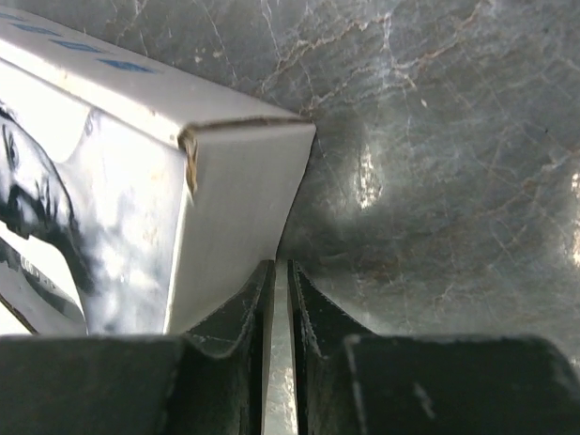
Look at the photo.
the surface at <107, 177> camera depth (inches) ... 4.0
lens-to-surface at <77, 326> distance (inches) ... 5.3
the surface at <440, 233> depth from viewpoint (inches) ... 4.6
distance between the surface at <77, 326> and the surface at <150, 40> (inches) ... 4.9
